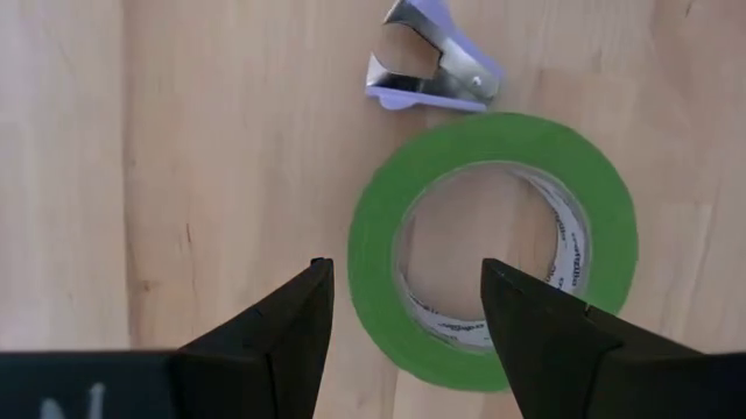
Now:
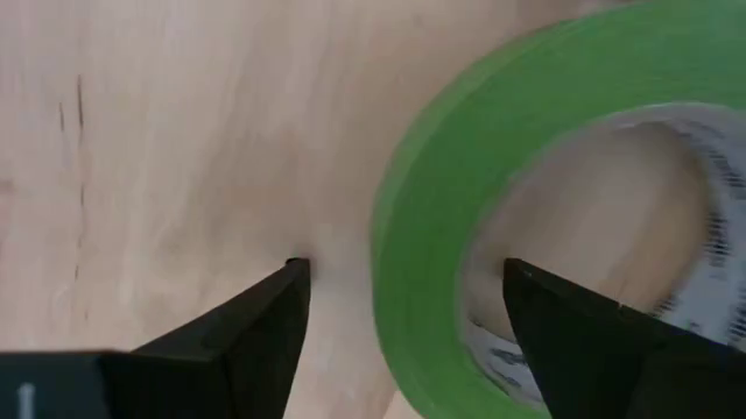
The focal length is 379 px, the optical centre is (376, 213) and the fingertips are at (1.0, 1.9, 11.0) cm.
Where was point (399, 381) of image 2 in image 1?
[381, 347]
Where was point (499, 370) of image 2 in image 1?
[443, 332]
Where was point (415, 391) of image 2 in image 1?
[392, 353]
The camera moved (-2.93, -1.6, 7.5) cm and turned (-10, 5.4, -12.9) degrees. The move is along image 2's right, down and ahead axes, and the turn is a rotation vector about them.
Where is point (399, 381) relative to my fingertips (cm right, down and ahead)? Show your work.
Same point in image 1: (381, 347)
Lens distortion: small
With the camera's turn undone = (381, 347) rotated by (10, -5.4, 12.9) degrees = (324, 271)
Parallax in y = 271 - 381 = -110 px
Pixels from centre = 271 - 213 = 58 px
Depth = (focal length · move down - pixels from centre · move ahead) / parallax = (379 · (-1.6) - 58 · 7.5) / (-110) = (-606.4 - 435) / (-110) = -1041.4 / (-110) = 9.5 cm
Right of the camera = (x - centre x) · depth / focal length = (399 - 376) · 9.5 / 379 = 0.6 cm
Down from the camera = (y - centre y) · depth / focal length = (381 - 213) · 9.5 / 379 = 4.2 cm
Offset = (right, down, depth) - fingertips = (0.6, 4.2, 9.5) - (1.0, 1.9, 11.0) = (-0.4, 2.3, -1.5) cm
Between the fingers? maybe
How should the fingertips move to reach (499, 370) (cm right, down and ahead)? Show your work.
Same point in image 1: (443, 332)
Lens distortion: small
With the camera's turn undone = (443, 332) rotated by (10, -5.4, 12.9) degrees = (385, 269)
Parallax in x = 385 - 499 = -114 px
Pixels from centre = 385 - 376 = 9 px
Depth = (focal length · move right - pixels from centre · move ahead) / parallax = (379 · (-2.93) - 9 · 7.5) / (-114) = (-1110.47 - 67.5) / (-114) = -1177.97 / (-114) = 10.3 cm
Right of the camera = (x - centre x) · depth / focal length = (499 - 376) · 10.3 / 379 = 3.3 cm
Down from the camera = (y - centre y) · depth / focal length = (370 - 213) · 10.3 / 379 = 4.3 cm
Offset = (right, down, depth) - fingertips = (3.3, 4.3, 10.3) - (1.0, 1.9, 11.0) = (2.3, 2.4, -0.7) cm
Between the fingers? no
